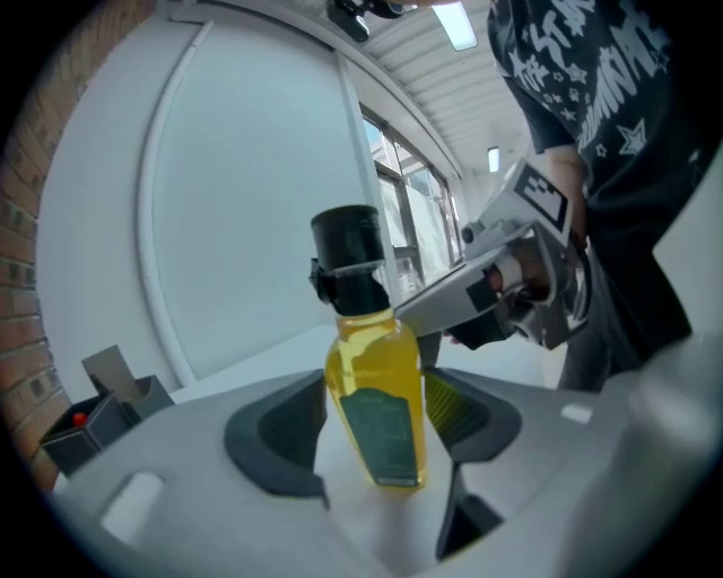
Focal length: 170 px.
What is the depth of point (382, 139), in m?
1.423
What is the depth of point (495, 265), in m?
0.104
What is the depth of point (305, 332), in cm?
52.8
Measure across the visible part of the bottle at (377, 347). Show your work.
Physical size: about 4.6 cm
Edge pixels: (327, 354), (416, 342)
Apparent size = sqrt((416 - 327)^2 + (354 - 342)^2) = 90 px
